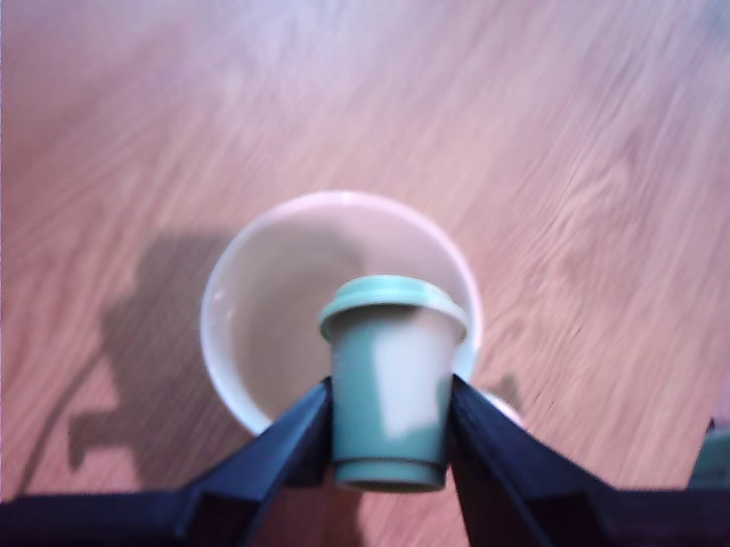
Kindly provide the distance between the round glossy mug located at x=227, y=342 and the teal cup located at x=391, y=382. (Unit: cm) 7
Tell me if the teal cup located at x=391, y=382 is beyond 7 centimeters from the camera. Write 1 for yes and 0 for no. 1
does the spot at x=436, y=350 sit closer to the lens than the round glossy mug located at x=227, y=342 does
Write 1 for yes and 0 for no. 1
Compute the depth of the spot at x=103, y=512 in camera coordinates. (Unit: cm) 6
